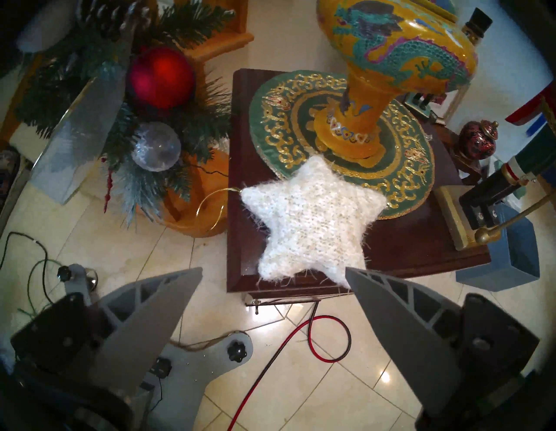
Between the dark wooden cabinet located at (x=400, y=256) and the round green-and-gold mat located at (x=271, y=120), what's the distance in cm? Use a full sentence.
A string stretched from the dark wooden cabinet located at (x=400, y=256) to the round green-and-gold mat located at (x=271, y=120) would measure 21.0 centimeters.
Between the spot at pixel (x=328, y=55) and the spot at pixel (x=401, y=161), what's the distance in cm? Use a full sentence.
A string stretched from the spot at pixel (x=328, y=55) to the spot at pixel (x=401, y=161) would measure 88.2 centimeters.
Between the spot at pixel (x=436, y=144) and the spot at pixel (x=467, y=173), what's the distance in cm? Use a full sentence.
A string stretched from the spot at pixel (x=436, y=144) to the spot at pixel (x=467, y=173) would measure 116.2 centimeters.
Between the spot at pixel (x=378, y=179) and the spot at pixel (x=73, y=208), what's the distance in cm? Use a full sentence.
A string stretched from the spot at pixel (x=378, y=179) to the spot at pixel (x=73, y=208) would measure 123.5 centimeters.
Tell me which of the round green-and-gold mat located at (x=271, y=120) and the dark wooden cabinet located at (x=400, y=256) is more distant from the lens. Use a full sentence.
As for the round green-and-gold mat located at (x=271, y=120) and the dark wooden cabinet located at (x=400, y=256), the farther away is the round green-and-gold mat.
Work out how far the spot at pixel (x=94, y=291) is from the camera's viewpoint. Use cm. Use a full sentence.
The spot at pixel (x=94, y=291) appears at a camera distance of 72.8 centimeters.
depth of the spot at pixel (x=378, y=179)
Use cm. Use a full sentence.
The spot at pixel (x=378, y=179) sits 23.9 centimeters from the camera.
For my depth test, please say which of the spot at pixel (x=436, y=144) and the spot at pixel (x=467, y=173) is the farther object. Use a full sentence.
Between the spot at pixel (x=467, y=173) and the spot at pixel (x=436, y=144), the one that lies farther from the camera is the spot at pixel (x=467, y=173).
